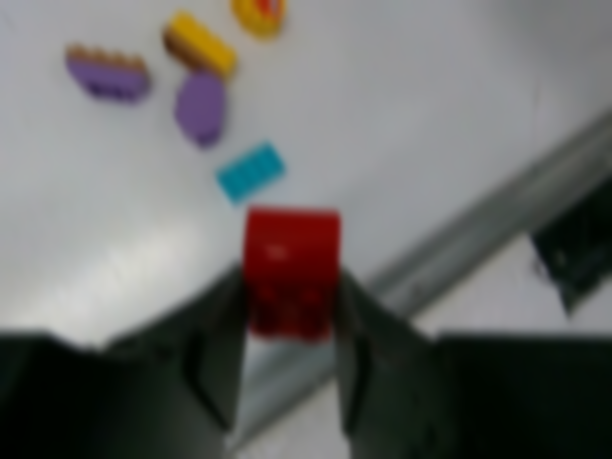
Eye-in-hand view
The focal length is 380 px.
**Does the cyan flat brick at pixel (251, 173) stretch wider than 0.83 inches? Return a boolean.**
True

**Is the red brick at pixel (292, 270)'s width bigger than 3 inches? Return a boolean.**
False

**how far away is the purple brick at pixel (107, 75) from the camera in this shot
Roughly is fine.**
Approximately 13 inches.

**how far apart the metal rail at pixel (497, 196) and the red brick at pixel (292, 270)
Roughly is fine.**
I get 17 inches.

